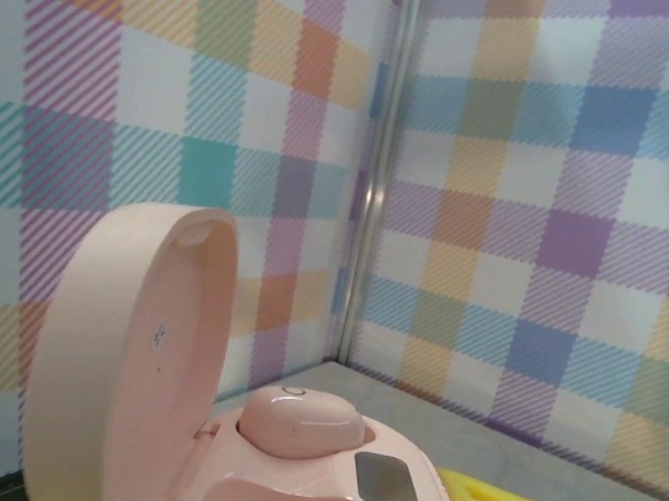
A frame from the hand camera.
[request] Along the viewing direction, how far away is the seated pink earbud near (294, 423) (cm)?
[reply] Maybe 8.2 centimetres.
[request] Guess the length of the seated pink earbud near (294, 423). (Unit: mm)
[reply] That's around 21 millimetres.
